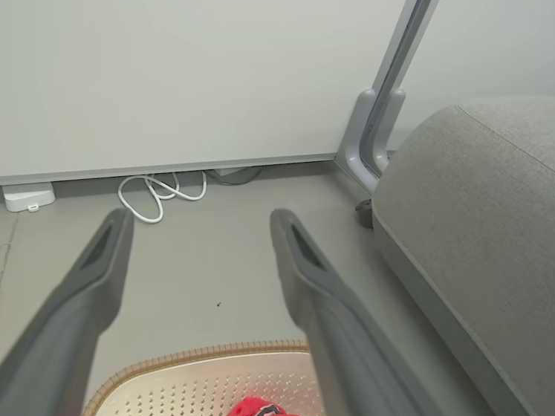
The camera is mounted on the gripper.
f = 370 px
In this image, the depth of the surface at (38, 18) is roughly 18.4 in.
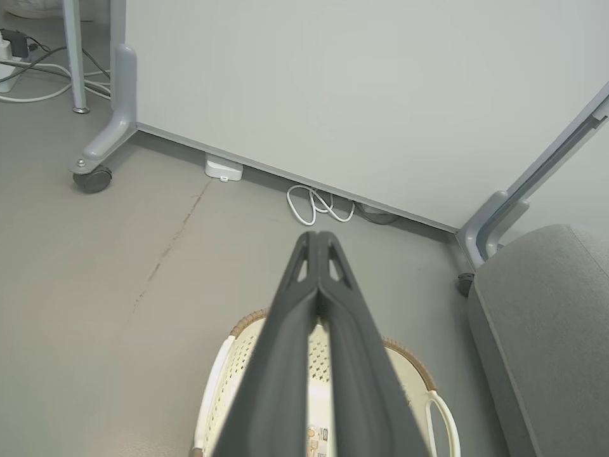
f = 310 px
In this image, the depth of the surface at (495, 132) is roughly 26.8 in.
